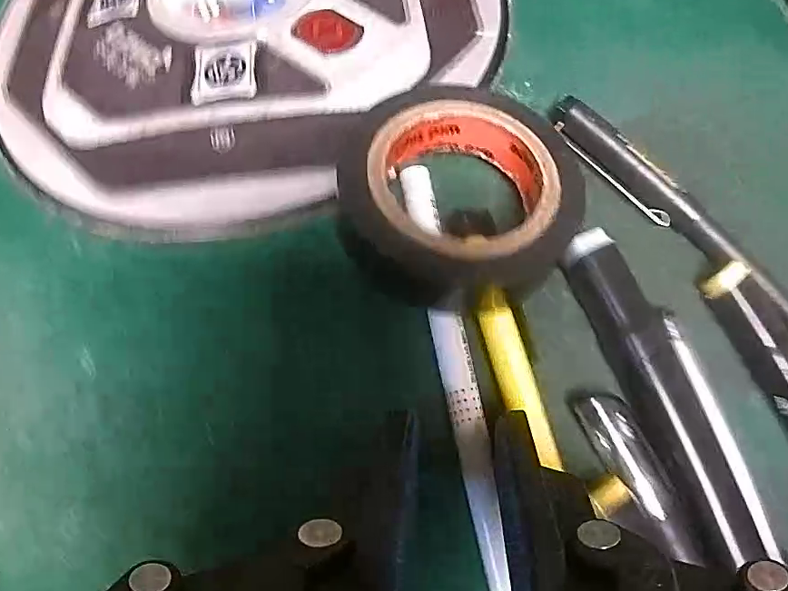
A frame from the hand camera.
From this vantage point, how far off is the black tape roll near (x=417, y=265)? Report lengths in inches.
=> 5 inches
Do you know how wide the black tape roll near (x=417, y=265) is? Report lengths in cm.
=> 6 centimeters
